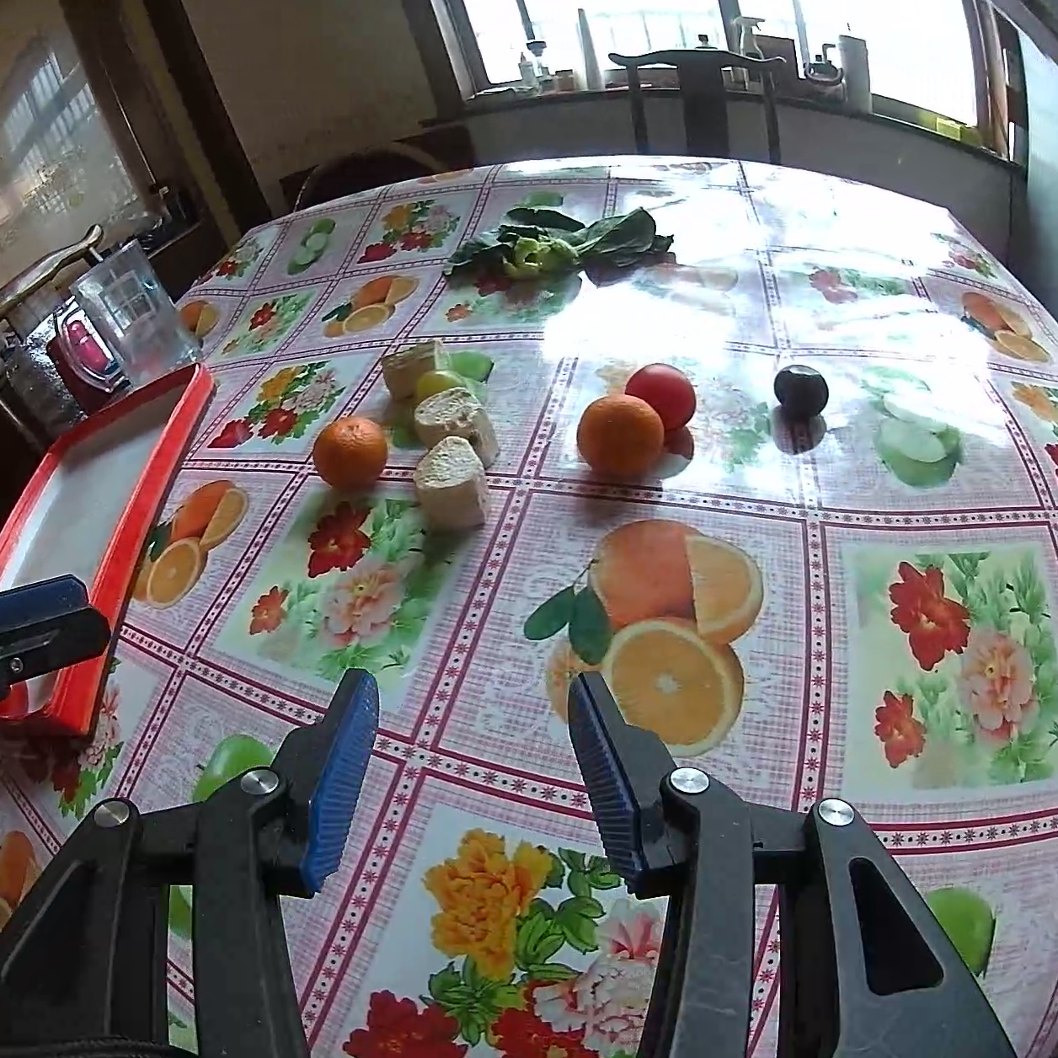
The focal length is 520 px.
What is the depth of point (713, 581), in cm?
17.3
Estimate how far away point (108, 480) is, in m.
0.35
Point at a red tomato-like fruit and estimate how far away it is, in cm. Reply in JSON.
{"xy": [659, 385], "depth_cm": 20.8}
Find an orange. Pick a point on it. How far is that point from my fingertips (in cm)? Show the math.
Where the fingertips would meet: at (474, 692), depth ≈ 12.9 cm
Orange: at (617, 430), depth ≈ 19.6 cm
Forward = object depth - fingertip depth = 19.6 - 12.9 = 6.7 cm
Right of the fingertips ≈ 5.7 cm
Down from the fingertips ≈ -8.3 cm
Total distance = √(forward² + right² + down²) = √(6.7² + 5.7² + (-8.3)²) = 12.1 cm
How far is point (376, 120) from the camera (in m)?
1.28
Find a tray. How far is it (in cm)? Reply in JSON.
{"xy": [84, 514], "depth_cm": 32.6}
